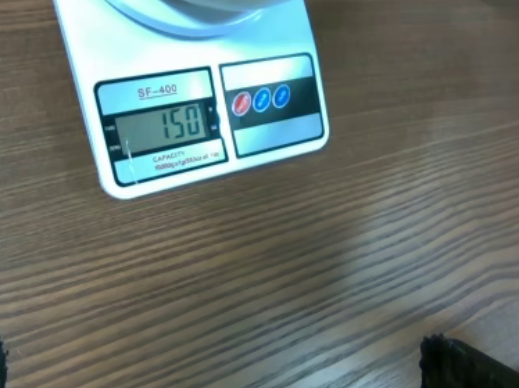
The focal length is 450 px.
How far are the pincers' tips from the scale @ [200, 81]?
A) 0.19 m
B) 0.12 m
A) 0.19 m

